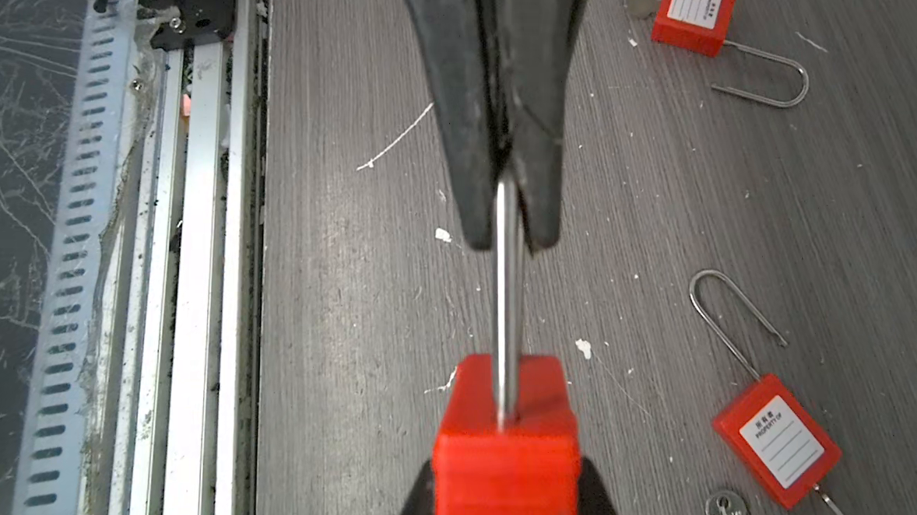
Q: Excluding the object nearer the right edge of the view, which one remains, the key @ <727, 513> or the aluminium rail @ <198, 279>? Return JSON.
A: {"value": "the aluminium rail"}
Q: If a tool sweeps the key @ <727, 513> rightward in the camera image, does the key @ <727, 513> get closer to the aluminium rail @ <198, 279>? Return JSON.
A: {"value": "no"}
Q: Viewing the camera frame correctly, on which side of the gripper is the red padlock @ <775, 453>, right or left? Return JSON.
A: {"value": "right"}
Q: If something struck the red padlock @ <775, 453> on its left as seen in the photo, would the red padlock @ <775, 453> move toward the edge or the middle of the frame? Return JSON.
A: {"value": "the edge"}
